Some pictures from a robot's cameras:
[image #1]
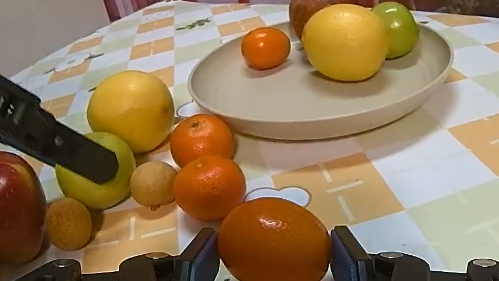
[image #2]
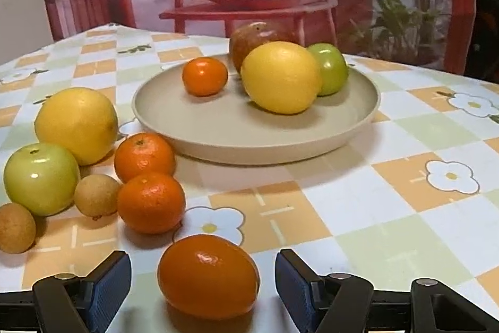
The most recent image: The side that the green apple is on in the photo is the left.
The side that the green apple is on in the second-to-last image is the right.
